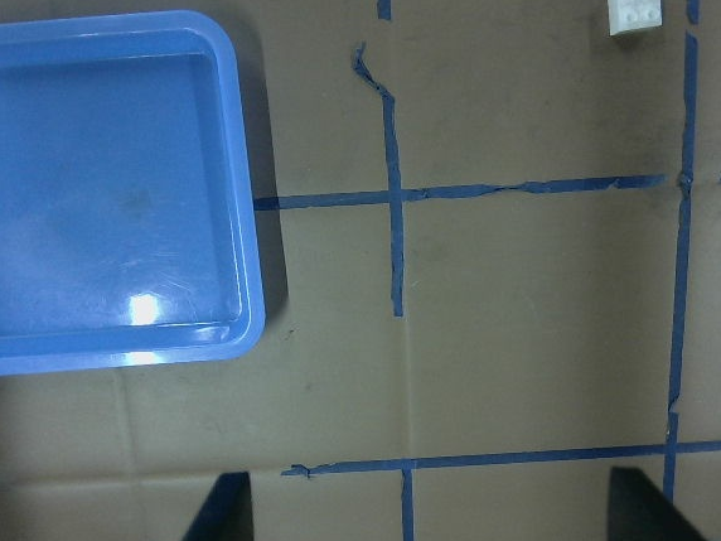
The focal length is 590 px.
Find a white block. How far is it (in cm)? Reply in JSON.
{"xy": [634, 3], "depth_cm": 42.4}
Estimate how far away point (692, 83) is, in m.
0.457
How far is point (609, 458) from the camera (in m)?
0.522
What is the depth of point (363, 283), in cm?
48.6
